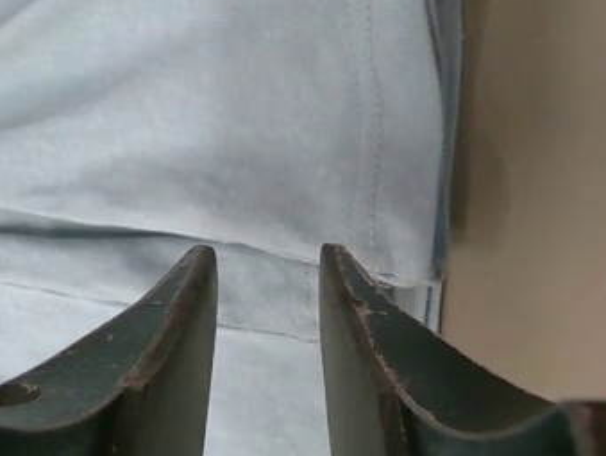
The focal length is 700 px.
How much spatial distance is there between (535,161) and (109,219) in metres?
0.14

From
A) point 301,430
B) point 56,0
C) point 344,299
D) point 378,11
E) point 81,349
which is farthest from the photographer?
point 301,430

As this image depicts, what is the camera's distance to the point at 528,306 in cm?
19.3

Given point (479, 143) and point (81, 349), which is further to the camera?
point (479, 143)

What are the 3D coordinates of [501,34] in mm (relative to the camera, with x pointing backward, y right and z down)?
(-170, 49, -48)

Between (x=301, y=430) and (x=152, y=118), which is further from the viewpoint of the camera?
(x=301, y=430)

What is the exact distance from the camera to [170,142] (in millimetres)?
216

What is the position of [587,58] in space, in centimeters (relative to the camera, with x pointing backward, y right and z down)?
(-16.4, 6.7, -4.0)

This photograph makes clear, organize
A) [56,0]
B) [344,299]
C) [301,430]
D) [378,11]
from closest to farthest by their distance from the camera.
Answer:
[344,299] < [378,11] < [56,0] < [301,430]

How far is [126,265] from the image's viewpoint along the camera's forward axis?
9.52 inches

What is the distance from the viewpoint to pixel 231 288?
0.22 metres

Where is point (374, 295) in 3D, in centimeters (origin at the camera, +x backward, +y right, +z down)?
(-11.3, 1.1, 1.1)

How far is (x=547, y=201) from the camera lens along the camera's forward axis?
0.18 metres

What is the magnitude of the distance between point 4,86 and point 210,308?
14.9 cm

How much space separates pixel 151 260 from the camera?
0.24 metres

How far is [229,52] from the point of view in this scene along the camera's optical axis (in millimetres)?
195

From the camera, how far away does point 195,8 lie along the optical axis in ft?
0.62

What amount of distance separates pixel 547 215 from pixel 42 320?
0.612ft

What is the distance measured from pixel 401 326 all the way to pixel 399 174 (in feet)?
0.30

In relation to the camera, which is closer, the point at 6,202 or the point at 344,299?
the point at 344,299

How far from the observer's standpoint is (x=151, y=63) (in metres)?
0.21

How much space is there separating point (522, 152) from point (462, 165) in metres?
0.02
